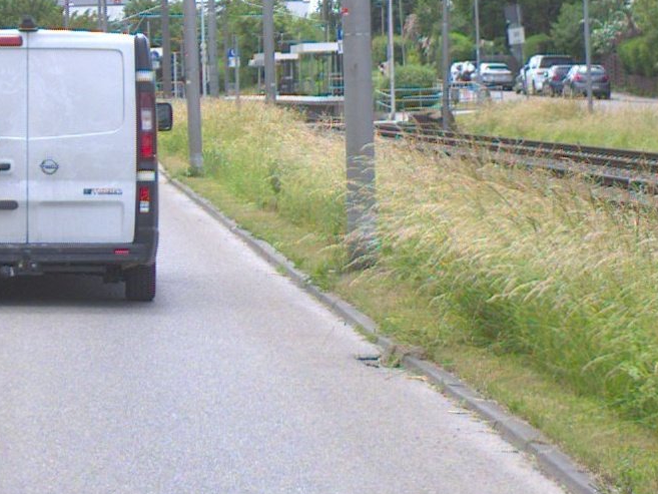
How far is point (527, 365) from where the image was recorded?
1868cm

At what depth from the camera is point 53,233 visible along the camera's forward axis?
23241 millimetres

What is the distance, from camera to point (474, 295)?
19.6 m

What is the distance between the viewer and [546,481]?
13.9m

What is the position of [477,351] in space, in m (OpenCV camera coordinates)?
(0.82, 0.58, 19.25)

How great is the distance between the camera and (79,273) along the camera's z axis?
2329cm

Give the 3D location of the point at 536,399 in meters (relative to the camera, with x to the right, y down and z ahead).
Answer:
(0.98, 0.72, 16.46)

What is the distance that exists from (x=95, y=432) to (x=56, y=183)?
26.1 feet

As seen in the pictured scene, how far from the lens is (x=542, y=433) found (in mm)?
15308

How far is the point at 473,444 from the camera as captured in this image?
15125 millimetres

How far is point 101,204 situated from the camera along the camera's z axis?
76.2 feet

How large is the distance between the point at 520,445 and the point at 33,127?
8.70 m

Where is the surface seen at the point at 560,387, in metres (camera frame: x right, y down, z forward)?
(1.16, 0.70, 17.32)

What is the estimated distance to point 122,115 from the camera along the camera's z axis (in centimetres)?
2328
